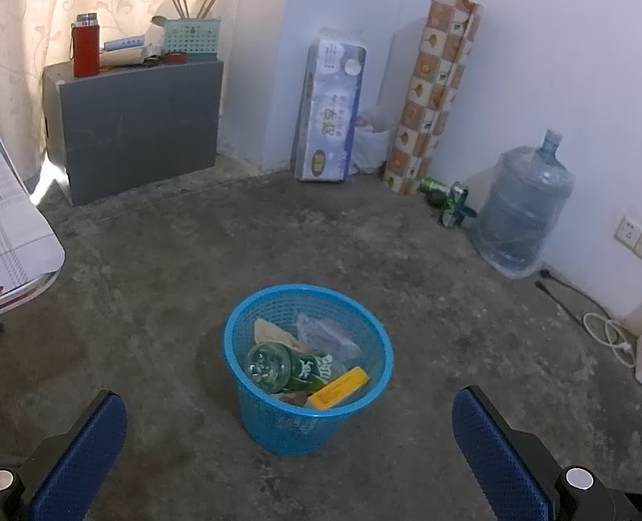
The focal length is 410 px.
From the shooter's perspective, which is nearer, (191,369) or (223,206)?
(191,369)

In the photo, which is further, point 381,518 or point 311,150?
point 311,150

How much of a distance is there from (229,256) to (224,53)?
861 mm

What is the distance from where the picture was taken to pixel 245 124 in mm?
1430

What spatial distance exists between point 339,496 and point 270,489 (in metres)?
0.117

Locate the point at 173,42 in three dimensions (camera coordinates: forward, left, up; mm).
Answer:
(1110, 458, 707)

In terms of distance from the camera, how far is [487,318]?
106.3cm

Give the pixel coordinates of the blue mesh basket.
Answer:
(274, 422)

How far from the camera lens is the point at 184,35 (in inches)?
43.91

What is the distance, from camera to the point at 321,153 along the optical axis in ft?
4.634

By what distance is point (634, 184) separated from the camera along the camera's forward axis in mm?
1100

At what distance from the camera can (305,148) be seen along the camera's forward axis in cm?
138.9

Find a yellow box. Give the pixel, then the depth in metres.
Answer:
(337, 388), 0.578 metres

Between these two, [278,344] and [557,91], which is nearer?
[278,344]

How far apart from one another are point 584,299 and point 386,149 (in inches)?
38.28

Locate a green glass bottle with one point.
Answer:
[289,367]

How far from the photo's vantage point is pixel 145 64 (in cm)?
105.8

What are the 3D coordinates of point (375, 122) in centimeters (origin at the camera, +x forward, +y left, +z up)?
(160.0, -22.9, 56.7)

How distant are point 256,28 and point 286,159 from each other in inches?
20.14

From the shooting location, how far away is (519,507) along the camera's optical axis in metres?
0.068
